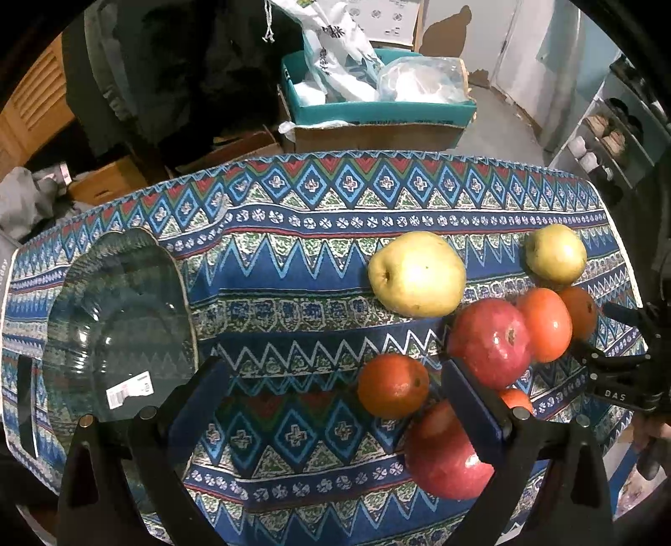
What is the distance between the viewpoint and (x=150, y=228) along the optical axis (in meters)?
0.219

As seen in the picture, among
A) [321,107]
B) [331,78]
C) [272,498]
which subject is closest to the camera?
[272,498]

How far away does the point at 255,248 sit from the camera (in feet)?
0.621

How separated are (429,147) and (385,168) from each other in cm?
30.7

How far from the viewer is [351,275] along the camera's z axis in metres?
0.206

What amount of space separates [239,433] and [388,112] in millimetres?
461

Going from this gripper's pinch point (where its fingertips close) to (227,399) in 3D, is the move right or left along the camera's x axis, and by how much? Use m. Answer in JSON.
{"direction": "left", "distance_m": 0.070}

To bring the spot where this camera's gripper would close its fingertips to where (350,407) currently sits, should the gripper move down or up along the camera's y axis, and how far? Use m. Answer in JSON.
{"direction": "down", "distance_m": 0.053}

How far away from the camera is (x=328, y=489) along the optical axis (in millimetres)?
137

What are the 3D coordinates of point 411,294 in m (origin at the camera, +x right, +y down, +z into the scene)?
(0.048, 0.007, 0.155)

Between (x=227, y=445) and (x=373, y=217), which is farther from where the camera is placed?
(x=373, y=217)

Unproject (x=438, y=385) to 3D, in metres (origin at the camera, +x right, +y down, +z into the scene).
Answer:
(0.083, 0.082, 0.182)

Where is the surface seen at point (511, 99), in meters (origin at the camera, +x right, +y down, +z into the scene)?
(1.173, -1.207, 1.054)

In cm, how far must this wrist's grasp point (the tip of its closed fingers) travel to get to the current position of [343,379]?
5.6

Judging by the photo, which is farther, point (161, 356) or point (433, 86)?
point (433, 86)

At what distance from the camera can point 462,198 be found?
0.241 meters

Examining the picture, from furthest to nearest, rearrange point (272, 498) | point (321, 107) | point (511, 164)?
1. point (321, 107)
2. point (511, 164)
3. point (272, 498)

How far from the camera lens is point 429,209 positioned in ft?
0.776

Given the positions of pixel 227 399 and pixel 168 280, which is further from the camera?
pixel 168 280

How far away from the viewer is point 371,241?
22.0 cm

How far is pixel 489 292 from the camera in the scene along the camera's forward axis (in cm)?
21.6

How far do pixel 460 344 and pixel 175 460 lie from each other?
0.572 ft

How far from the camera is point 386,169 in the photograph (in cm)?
23.6

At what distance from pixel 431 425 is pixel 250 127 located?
2.531ft

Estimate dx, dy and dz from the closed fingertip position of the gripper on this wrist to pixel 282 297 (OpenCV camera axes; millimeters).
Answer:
(-37, -24, 54)

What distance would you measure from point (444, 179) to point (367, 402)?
0.747ft

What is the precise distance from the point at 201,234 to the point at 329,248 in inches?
4.77
